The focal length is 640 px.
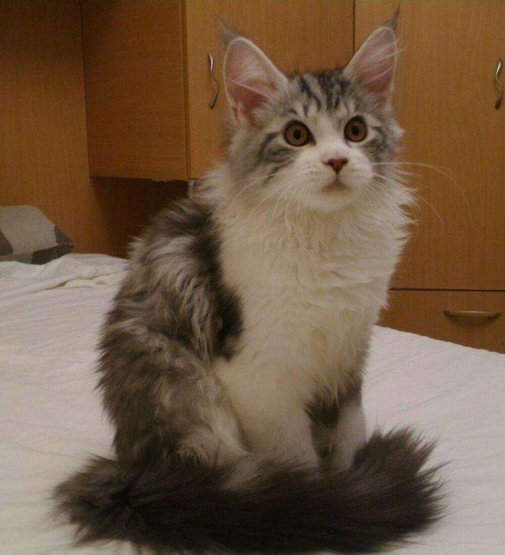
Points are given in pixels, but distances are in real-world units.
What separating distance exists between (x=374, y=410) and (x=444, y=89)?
1954 millimetres

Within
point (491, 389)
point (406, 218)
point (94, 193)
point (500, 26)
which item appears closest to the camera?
point (406, 218)

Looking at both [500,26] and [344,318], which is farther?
[500,26]

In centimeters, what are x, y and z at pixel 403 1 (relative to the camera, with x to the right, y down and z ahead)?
(69, -127, 293)

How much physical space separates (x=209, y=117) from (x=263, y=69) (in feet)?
5.59

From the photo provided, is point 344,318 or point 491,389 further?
point 491,389

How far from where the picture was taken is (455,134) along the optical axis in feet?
9.71

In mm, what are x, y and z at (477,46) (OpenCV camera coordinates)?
(1014, -1041, 2887)

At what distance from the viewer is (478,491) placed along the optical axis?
1085 mm

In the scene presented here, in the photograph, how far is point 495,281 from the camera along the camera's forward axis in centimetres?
301

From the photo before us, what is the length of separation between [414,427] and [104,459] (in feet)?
2.10

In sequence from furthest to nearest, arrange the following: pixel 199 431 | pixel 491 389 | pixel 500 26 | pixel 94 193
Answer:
pixel 94 193
pixel 500 26
pixel 491 389
pixel 199 431

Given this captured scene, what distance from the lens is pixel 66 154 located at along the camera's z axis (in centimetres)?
362

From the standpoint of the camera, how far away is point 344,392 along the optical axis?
3.97ft

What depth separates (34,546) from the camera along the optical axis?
0.91m

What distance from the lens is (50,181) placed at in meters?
3.58

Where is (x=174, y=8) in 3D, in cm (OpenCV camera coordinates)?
(-34, -116, 276)

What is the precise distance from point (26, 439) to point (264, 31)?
7.57 feet

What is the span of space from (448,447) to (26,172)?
2.92m

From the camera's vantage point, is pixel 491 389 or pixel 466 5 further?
pixel 466 5

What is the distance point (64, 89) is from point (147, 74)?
792mm

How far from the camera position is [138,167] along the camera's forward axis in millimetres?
3193

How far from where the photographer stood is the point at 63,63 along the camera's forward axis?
11.6 feet
